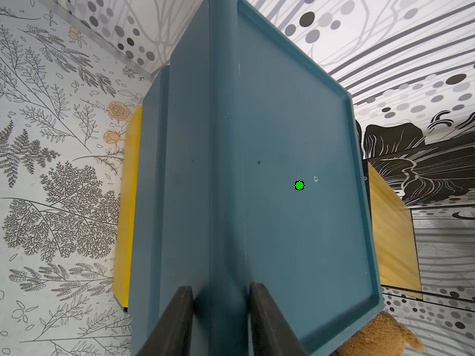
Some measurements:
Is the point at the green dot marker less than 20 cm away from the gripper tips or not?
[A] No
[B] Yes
B
